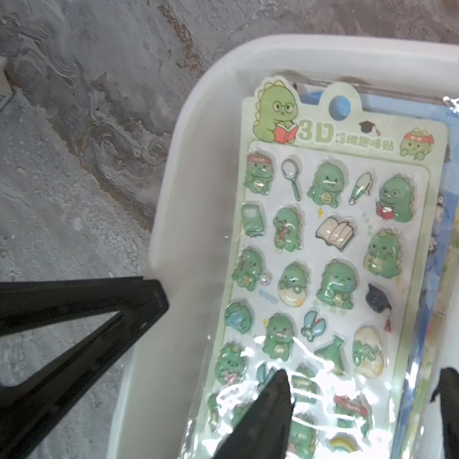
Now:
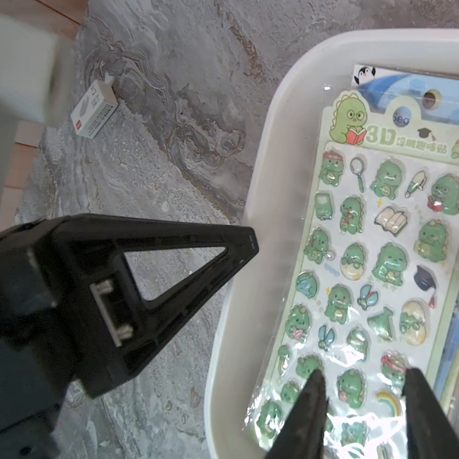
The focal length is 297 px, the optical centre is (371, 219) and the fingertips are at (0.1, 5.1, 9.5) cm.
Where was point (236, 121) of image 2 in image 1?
[167, 122]
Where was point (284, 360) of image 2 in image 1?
[216, 412]
